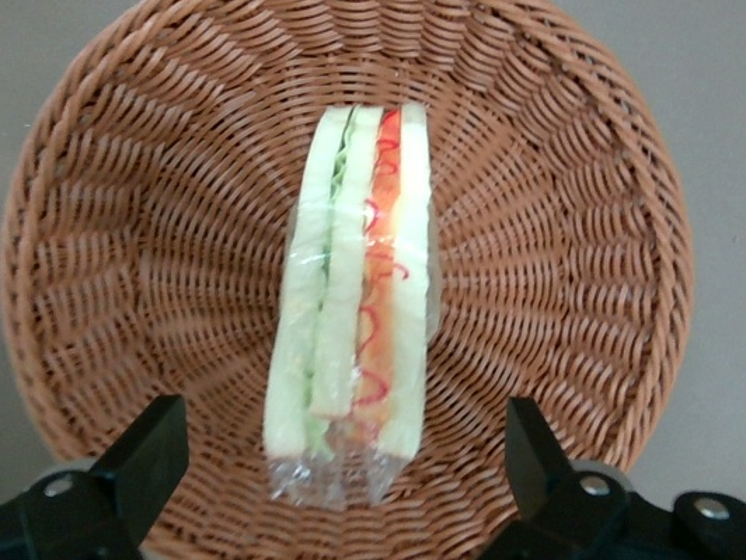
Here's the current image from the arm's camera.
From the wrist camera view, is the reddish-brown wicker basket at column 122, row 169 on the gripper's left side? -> Yes
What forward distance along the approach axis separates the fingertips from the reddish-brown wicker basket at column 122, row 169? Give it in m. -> Estimated 0.097 m.
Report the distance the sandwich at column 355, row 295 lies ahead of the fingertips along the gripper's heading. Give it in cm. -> About 2.4 cm, forward only.
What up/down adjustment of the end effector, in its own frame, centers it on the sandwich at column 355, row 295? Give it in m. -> The TCP, moving up or down in the gripper frame to center on the sandwich at column 355, row 295, needs to go 0.027 m up.
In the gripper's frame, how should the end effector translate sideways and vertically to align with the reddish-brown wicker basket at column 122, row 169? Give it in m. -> Move 0.110 m to the left and 0.066 m up.
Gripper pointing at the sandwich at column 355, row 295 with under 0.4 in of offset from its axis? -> No
